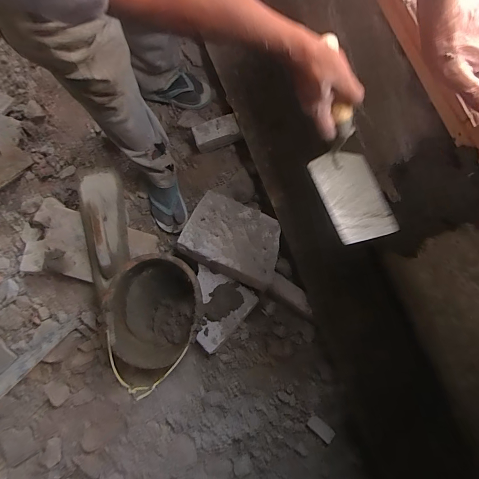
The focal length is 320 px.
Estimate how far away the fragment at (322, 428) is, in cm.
88.4
